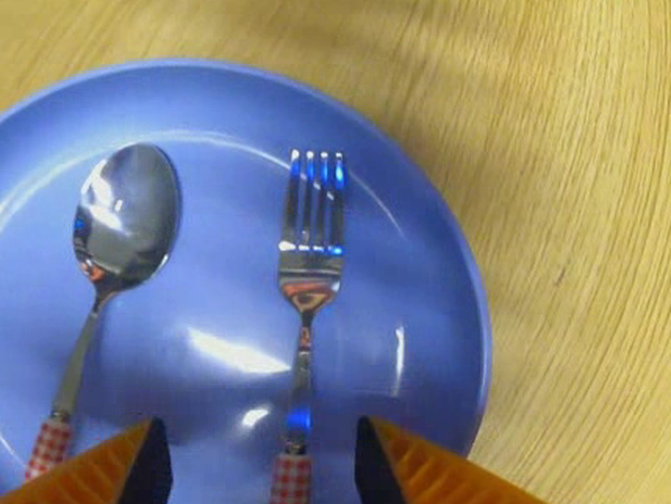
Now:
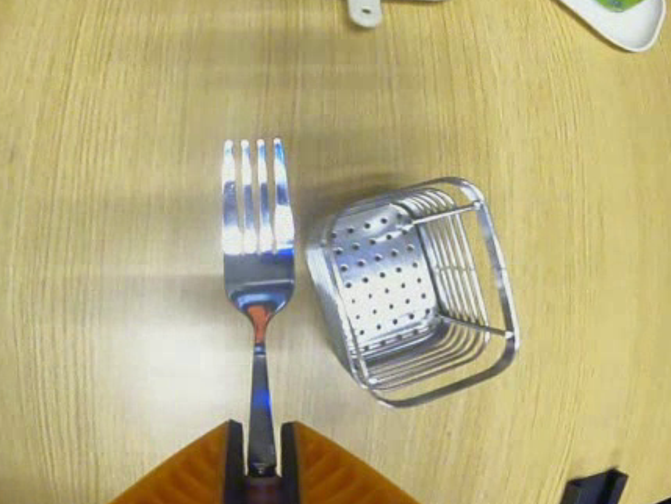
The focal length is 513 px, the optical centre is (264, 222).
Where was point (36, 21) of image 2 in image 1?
[617, 63]
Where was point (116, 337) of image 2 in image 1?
out of view
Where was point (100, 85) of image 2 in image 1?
out of view
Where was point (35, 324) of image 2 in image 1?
out of view
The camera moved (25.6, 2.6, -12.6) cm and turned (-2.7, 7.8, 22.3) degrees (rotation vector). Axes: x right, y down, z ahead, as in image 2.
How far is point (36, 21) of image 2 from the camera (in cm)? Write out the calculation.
In image 1: (617, 63)
Lens distortion: too large to triangulate
Estimated depth ≈ 32.1 cm
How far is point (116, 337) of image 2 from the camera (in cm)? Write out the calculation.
In image 1: out of view, so can't triangulate
Estimated depth ≈ 30.4 cm
